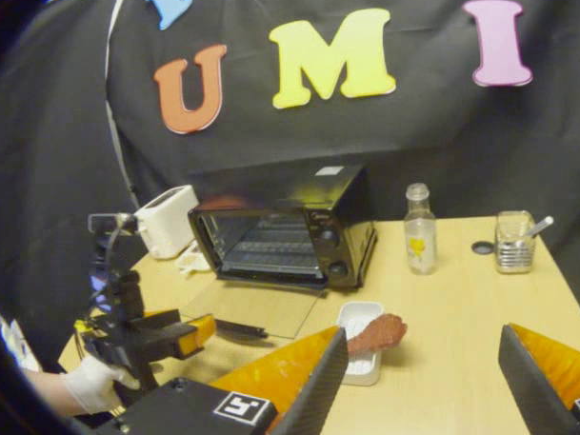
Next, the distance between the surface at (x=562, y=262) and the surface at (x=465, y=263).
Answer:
~0.501 m.
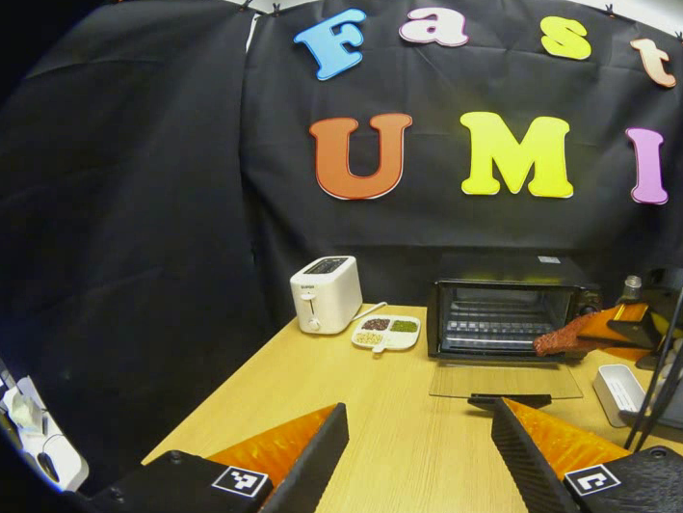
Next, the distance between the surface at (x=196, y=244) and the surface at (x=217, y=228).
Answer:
~0.086 m.
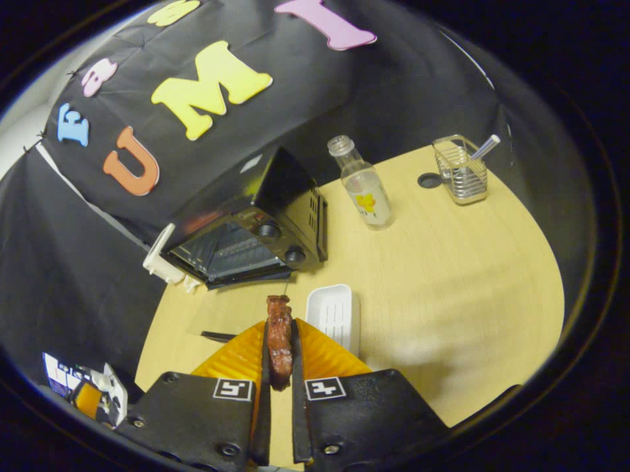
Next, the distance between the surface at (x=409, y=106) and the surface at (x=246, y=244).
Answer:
~0.637 m.
